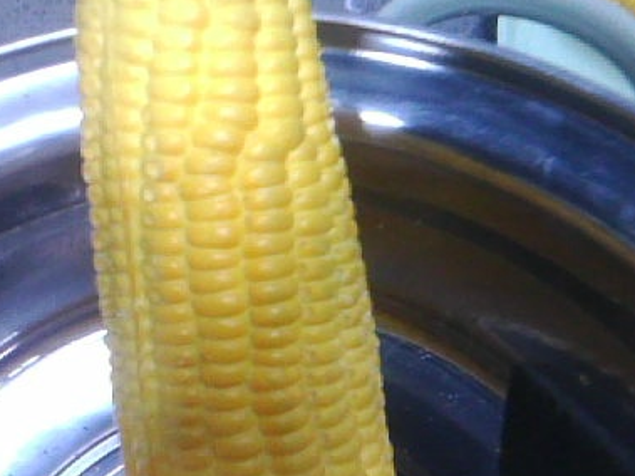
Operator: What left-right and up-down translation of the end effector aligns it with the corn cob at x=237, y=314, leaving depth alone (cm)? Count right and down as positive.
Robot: [0.0, -1.8]
